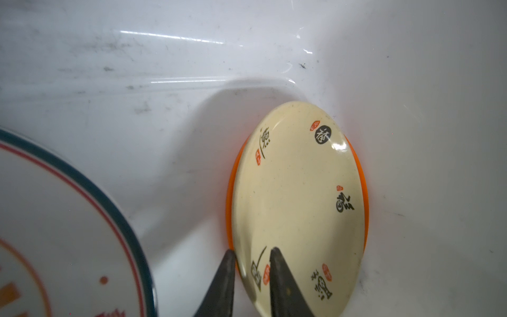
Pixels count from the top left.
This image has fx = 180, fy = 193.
> How far are you from the orange-sunburst white plate at (74, 269)? Measure from the fingertips.
A: 4.6 cm B: 21.9 cm C: 7.7 cm D: 13.0 cm
C
> How long is a straight line from the fingertips to the cream plate at (298, 203)?
A: 1.3 cm B: 2.9 cm C: 14.1 cm D: 6.4 cm
D
